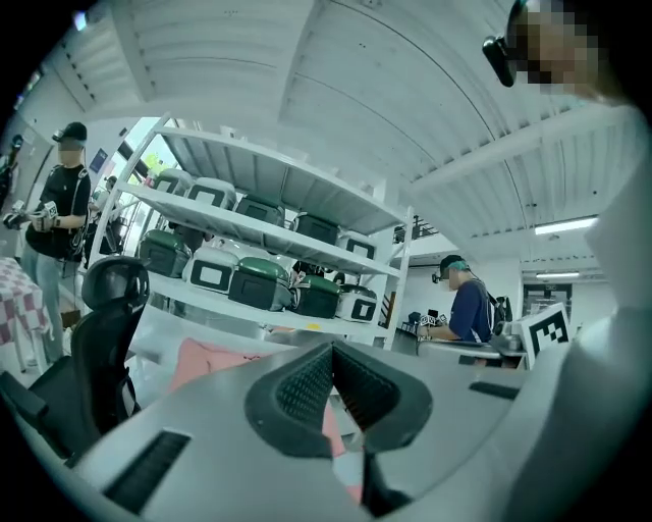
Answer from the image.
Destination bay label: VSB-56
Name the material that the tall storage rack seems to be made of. Painted metal
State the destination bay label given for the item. The destination bay label is VSB-56.
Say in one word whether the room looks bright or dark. Bright
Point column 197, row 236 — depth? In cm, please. 130 centimetres.
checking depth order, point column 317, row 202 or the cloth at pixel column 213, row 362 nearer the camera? The cloth at pixel column 213, row 362.
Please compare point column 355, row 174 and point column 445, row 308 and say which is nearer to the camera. Point column 355, row 174.
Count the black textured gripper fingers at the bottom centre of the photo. There are two black textured gripper fingers.
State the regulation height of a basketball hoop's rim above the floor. A regulation basketball rim is 10 feet, or about 3.05 metres, above the floor.
